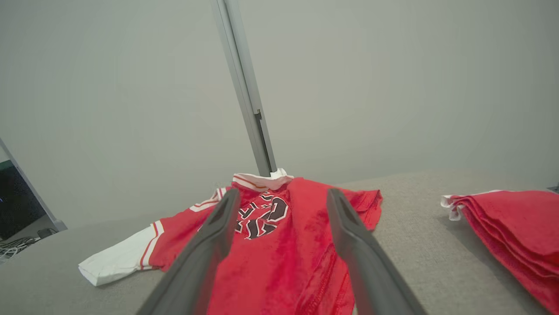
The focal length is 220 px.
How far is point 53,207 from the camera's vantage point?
0.878m

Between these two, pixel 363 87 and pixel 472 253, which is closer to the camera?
pixel 472 253

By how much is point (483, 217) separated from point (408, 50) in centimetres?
55.0

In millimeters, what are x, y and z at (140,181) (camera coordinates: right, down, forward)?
(-516, 23, 796)

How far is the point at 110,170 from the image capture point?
788 millimetres

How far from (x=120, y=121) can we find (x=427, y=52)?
957mm

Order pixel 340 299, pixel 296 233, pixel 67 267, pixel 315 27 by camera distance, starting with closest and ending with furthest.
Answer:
pixel 340 299, pixel 296 233, pixel 67 267, pixel 315 27

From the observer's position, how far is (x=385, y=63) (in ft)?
1.932

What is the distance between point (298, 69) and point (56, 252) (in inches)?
27.56

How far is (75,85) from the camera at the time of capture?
0.672 metres

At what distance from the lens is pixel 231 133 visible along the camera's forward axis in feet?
2.302

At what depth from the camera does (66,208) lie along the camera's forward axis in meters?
0.877

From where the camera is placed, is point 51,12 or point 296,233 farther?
point 51,12

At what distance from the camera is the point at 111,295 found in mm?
252

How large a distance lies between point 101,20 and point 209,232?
0.852 m

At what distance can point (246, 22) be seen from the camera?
0.578m

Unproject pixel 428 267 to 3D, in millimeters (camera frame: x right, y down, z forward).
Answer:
(147, 91, 209)

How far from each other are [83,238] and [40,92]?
2.046 feet

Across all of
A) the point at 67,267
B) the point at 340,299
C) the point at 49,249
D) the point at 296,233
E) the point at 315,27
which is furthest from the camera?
the point at 315,27

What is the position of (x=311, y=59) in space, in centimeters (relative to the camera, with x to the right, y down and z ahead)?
(9.0, -32.4, 60.0)

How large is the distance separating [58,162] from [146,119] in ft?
1.413

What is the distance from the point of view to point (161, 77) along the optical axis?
64.9 centimetres
